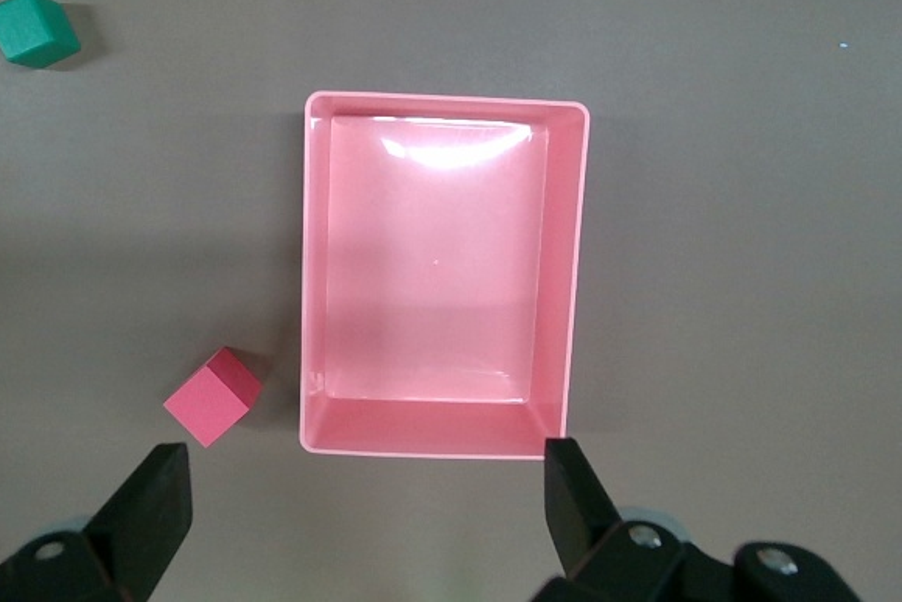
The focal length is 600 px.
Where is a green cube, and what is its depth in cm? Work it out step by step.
Position in the image: (28, 25)
Edge pixels: (0, 45), (66, 14)
Apparent size = √((66 - 0)² + (45 - 14)²) = 73 px
Real size ≈ 6.6 cm
Depth = focal length · real size / apparent size = 600 · 6.6 / 73 = 54.2 cm
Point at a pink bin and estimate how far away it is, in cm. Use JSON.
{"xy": [444, 198], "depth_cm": 61.2}
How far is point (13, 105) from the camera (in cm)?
59.7
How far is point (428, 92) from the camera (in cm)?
60.1
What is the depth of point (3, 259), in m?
0.618
